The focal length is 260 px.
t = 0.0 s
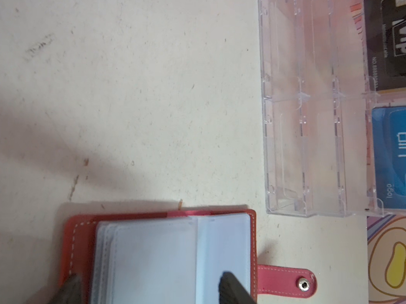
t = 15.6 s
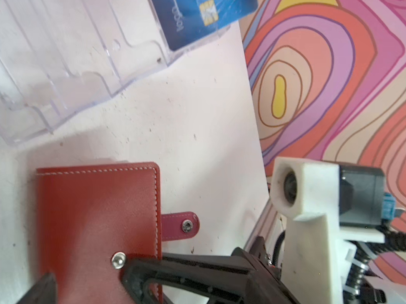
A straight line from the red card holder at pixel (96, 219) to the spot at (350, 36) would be 24.3 in long.
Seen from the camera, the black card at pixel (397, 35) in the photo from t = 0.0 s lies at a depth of 10.6 in.
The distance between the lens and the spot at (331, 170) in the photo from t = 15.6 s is 5.9 in.
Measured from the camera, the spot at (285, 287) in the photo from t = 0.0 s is 8.8 in away.
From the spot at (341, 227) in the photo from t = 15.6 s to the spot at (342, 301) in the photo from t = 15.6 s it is 1.3 in.
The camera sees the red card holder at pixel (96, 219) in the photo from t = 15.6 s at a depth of 5.3 in.
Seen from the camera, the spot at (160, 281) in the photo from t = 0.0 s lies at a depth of 4.8 in.
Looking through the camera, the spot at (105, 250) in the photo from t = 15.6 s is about 5.4 in away.
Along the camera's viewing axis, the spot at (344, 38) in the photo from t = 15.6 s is 23.0 in out.
